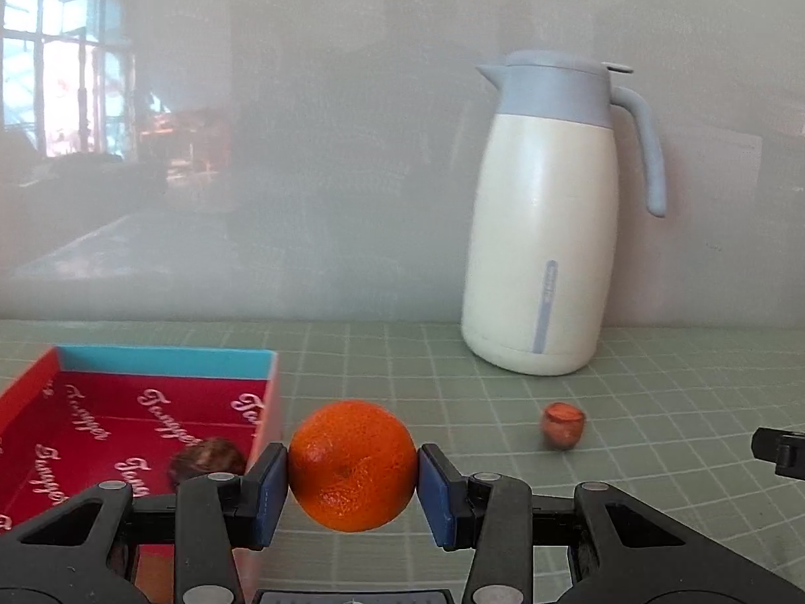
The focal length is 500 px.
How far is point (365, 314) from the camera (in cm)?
50.8
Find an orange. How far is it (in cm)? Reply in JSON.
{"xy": [352, 453], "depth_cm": 12.9}
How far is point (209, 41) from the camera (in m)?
0.40
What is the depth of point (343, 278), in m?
0.49
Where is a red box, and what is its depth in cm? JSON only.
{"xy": [91, 415], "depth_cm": 31.4}
